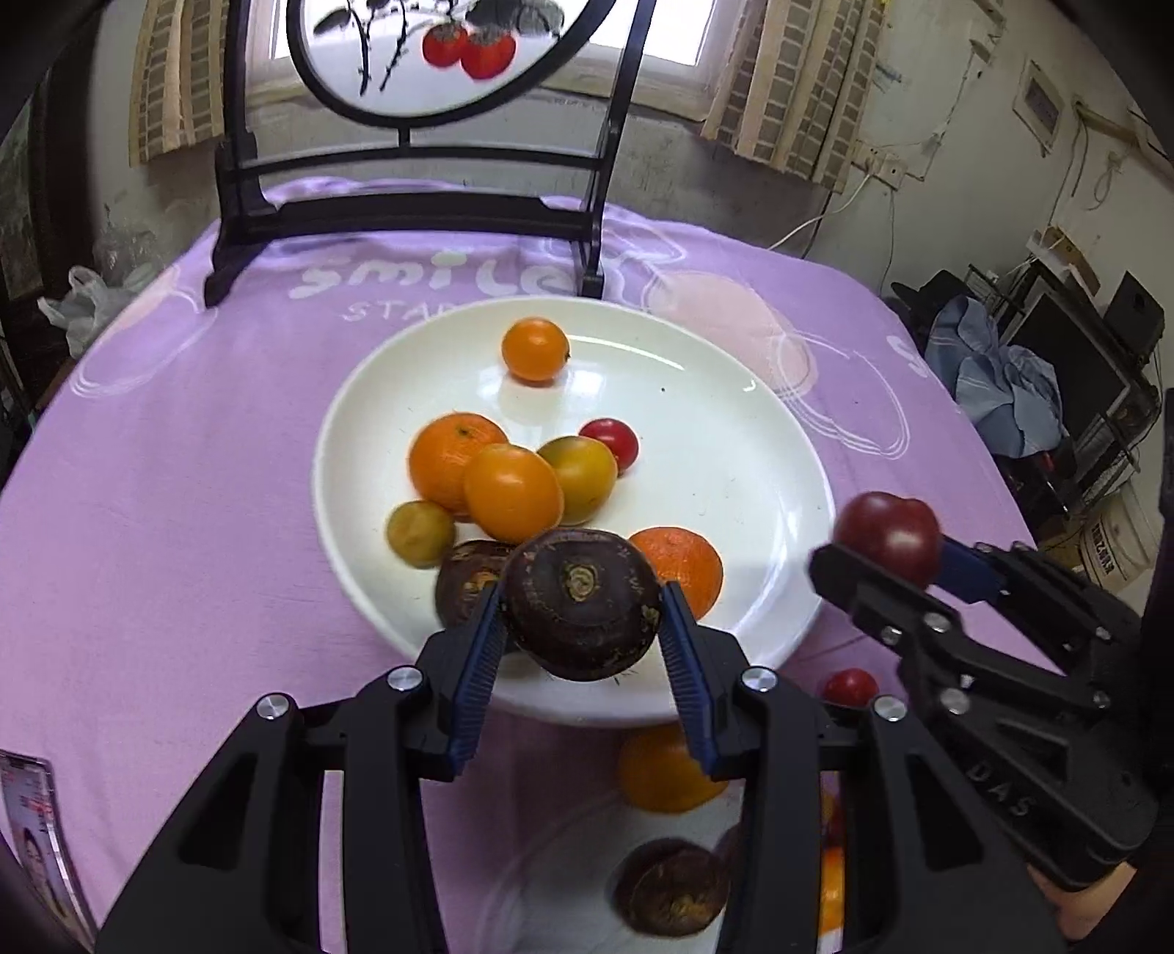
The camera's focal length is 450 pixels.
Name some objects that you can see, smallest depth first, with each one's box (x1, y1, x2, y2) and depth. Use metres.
- red cherry tomato: [832, 492, 942, 589], 0.110 m
- red cherry tomato: [821, 668, 880, 708], 0.164 m
- yellow-green fruit: [385, 500, 456, 568], 0.165 m
- yellow-green fruit: [539, 435, 618, 525], 0.189 m
- red cherry tomato: [579, 418, 639, 474], 0.220 m
- white plate: [313, 297, 834, 726], 0.258 m
- black metal stand: [205, 0, 656, 307], 0.291 m

